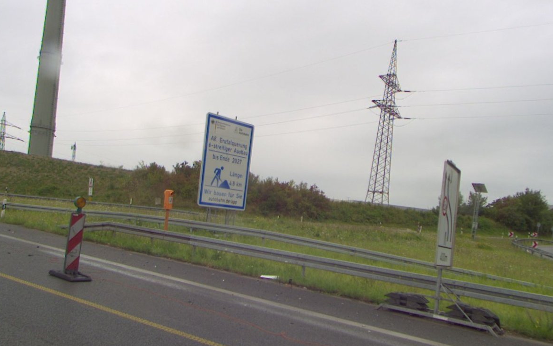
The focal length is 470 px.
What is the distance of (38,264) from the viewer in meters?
9.44

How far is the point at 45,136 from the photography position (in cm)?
7646

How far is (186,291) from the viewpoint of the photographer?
863 cm

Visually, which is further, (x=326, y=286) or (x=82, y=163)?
(x=82, y=163)

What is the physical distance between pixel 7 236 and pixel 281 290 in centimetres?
945

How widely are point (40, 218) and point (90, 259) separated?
11494mm

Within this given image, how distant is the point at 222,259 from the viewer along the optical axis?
1411 cm

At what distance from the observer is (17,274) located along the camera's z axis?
8.03m

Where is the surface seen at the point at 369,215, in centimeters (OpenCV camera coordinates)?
(1390, 625, 7027)

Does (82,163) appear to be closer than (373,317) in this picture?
No

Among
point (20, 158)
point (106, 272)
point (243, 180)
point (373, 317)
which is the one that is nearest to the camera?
point (373, 317)

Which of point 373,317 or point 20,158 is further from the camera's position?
point 20,158

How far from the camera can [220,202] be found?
2229 cm

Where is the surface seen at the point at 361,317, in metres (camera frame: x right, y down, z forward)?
(1.53, 2.52, 8.28)

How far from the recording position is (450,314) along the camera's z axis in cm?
927

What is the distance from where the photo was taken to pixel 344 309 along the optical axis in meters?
8.90

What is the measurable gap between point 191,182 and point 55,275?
53.4 meters

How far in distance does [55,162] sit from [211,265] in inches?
2242

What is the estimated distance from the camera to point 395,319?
853 centimetres

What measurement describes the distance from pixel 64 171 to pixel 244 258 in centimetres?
5426

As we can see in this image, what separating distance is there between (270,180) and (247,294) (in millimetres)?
63349

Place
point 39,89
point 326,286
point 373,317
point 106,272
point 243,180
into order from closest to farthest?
point 373,317 → point 106,272 → point 326,286 → point 243,180 → point 39,89

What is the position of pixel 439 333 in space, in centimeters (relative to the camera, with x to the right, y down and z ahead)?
(279, 264, 786)
